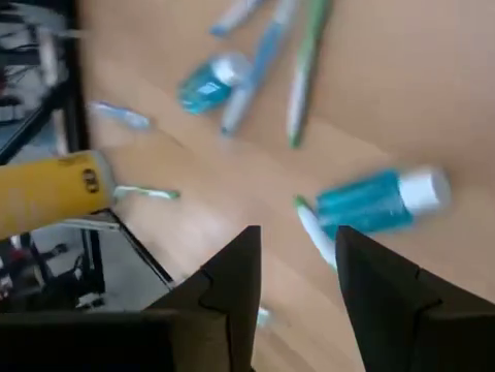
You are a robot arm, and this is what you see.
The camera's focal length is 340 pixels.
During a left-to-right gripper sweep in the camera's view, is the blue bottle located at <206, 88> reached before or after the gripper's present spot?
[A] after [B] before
[B]
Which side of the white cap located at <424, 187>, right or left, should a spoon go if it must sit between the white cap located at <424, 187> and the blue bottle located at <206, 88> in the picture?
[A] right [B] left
[B]
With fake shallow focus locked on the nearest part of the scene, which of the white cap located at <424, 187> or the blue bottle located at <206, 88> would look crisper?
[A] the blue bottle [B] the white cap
[B]
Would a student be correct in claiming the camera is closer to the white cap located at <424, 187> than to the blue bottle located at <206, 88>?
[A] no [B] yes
[B]
